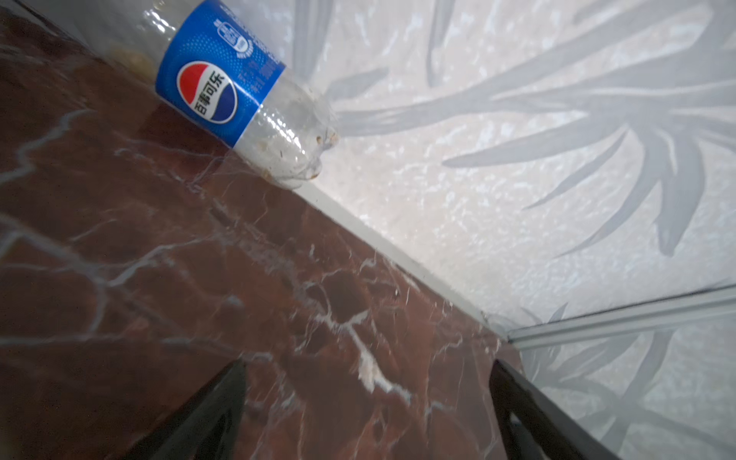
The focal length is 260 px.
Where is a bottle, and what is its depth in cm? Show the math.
Location: (185, 45)
Opposite edges: (178, 109), (242, 23)
Size in the image = sqrt((242 - 178)^2 + (109 - 23)^2) = 107 px
Real size: about 5.4 cm
Distance = focal length * real size / size in the image = 260 * 5.4 / 107 = 13.1 cm
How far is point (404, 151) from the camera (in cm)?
22.6
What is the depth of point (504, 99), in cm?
19.3
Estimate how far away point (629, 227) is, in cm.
30.1
